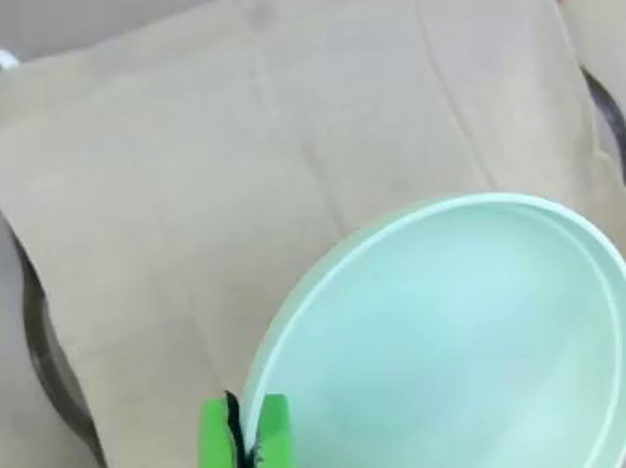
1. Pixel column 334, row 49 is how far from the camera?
It's 44.6 cm away.
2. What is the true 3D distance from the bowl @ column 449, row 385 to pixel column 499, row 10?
Approximately 39.2 cm.
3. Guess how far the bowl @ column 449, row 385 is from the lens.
It's 17.3 cm away.
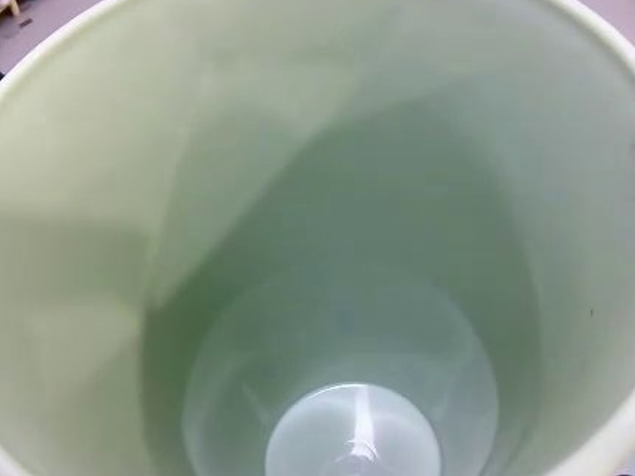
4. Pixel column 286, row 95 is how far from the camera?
It's 12.4 cm away.
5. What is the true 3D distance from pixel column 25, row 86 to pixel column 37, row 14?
Approximately 293.2 cm.
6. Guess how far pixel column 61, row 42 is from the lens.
It's 9.6 cm away.
